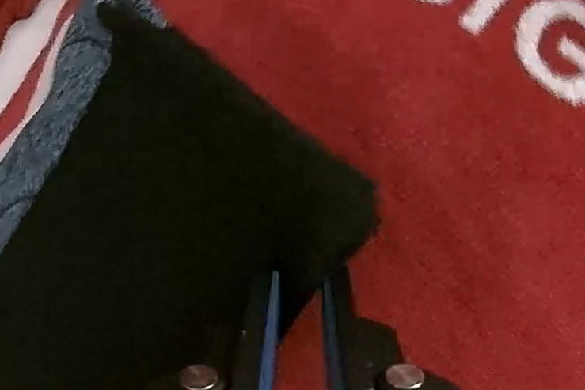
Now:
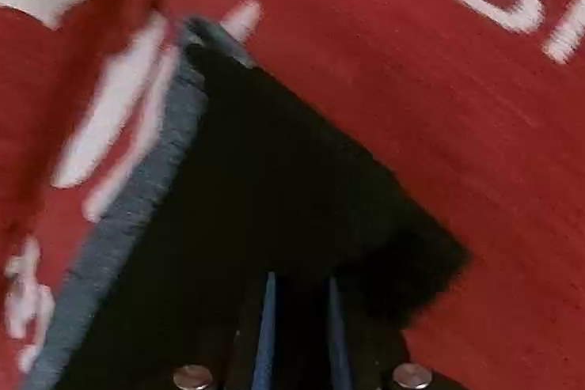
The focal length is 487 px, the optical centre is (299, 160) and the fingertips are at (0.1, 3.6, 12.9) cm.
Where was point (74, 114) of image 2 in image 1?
out of view
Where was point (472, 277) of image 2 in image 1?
[387, 246]
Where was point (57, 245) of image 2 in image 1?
out of view
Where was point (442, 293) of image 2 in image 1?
[352, 263]
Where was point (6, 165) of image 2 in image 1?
out of view
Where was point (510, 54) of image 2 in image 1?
[427, 25]
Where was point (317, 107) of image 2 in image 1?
[234, 72]
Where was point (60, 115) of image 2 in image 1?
out of view
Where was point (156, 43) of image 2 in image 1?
[59, 7]
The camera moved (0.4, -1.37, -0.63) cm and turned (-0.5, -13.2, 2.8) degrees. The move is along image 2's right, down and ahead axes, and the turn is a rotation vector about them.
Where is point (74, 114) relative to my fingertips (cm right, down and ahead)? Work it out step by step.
Match in image 1: out of view, so can't triangulate
Estimated depth ≈ 29.4 cm
Right of the camera ≈ -14.7 cm
Down from the camera ≈ -3.0 cm
Offset = (right, down, depth) - fingertips = (-14.7, -3.0, 29.4) - (0.1, 3.6, 12.9) = (-14.8, -6.6, 16.5) cm
Would the fingertips close on that exact spot? no
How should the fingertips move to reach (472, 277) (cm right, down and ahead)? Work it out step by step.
Match in image 1: (387, 246)
Lens distortion: too large to triangulate
Estimated depth ≈ 13.4 cm
Right of the camera ≈ 5.1 cm
Down from the camera ≈ 3.4 cm
Offset = (right, down, depth) - fingertips = (5.1, 3.4, 13.4) - (0.1, 3.6, 12.9) = (5.0, -0.2, 0.5) cm
Would the fingertips close on that exact spot? maybe
